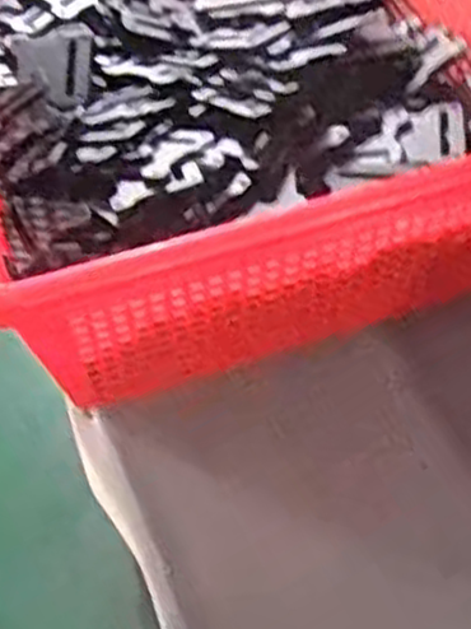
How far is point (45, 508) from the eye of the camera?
1.253 meters

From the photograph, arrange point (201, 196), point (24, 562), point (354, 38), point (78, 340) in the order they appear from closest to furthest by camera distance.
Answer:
point (78, 340) < point (201, 196) < point (354, 38) < point (24, 562)

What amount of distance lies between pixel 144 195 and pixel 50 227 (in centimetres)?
5.2

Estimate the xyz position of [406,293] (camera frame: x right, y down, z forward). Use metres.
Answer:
(0.087, -0.010, 0.476)

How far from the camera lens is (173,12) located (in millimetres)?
555

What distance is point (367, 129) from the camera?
19.58 inches

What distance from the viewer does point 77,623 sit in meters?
1.171

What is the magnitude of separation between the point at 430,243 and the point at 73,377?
181 mm

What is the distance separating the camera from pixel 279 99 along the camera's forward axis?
1.617ft

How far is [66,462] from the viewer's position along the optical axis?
1.277 metres

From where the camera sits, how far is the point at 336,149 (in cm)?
48.4

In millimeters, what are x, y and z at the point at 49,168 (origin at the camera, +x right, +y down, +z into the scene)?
(-93, -73, 482)

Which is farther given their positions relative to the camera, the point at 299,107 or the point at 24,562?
the point at 24,562

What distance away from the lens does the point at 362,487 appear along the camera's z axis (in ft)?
1.535

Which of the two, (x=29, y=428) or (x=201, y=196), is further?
(x=29, y=428)

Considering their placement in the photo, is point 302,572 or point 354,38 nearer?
point 302,572

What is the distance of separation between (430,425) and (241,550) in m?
0.113

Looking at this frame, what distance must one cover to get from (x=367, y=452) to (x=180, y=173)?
16.5 cm

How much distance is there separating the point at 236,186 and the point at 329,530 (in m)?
0.176

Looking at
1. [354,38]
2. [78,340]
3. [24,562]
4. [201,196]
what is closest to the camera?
[78,340]

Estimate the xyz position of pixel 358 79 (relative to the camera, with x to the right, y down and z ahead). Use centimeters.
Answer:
(6.8, -12.9, 52.7)

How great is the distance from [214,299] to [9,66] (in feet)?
0.689

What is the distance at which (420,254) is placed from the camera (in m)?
0.452
